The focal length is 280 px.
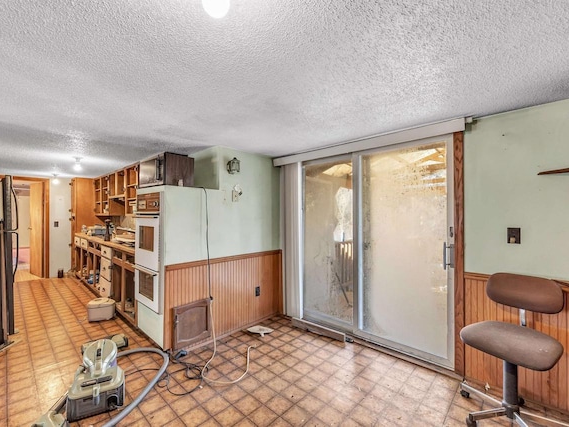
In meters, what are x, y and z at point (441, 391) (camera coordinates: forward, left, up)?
(2.18, -1.21, -1.38)

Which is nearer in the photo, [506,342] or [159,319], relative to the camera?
[506,342]

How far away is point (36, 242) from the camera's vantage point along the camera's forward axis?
19.0 ft

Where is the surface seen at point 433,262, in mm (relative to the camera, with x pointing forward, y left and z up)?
(2591, -1369, -451)

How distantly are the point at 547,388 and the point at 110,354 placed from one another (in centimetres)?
316

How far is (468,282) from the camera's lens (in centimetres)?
236

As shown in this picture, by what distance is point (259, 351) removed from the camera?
277cm

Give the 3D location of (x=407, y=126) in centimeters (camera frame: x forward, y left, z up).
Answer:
(252, -110, 78)

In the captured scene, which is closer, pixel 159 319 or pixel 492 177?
pixel 492 177

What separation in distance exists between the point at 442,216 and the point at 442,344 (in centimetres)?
115

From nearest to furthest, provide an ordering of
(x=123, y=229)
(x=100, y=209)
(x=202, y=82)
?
1. (x=202, y=82)
2. (x=123, y=229)
3. (x=100, y=209)

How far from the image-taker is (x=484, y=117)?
7.47 feet

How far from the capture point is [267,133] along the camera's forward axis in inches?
106

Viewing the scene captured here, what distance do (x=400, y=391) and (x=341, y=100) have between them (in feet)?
7.34

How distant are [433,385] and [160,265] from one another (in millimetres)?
2601

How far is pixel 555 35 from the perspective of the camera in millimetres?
1264

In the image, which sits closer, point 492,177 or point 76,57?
point 76,57

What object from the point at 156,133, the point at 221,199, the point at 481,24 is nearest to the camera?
the point at 481,24

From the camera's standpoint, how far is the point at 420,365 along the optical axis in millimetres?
2539

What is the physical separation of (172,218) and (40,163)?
3.03 meters

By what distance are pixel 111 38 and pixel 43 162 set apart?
13.1 ft

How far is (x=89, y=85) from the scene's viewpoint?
64.3 inches

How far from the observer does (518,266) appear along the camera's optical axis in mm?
2134
